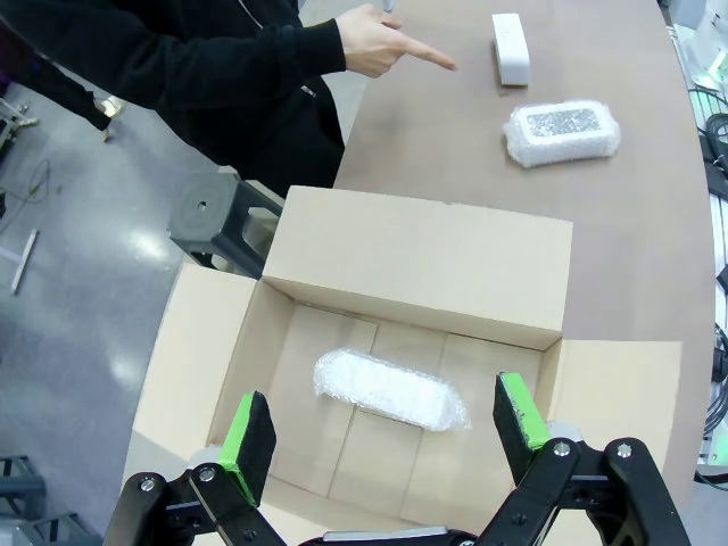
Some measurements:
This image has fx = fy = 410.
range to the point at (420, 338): 0.51 meters.
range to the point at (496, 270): 0.41 meters.
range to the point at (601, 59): 0.58 meters.
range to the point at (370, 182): 0.61 meters.
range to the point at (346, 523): 0.39 meters.
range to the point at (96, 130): 2.46 meters.
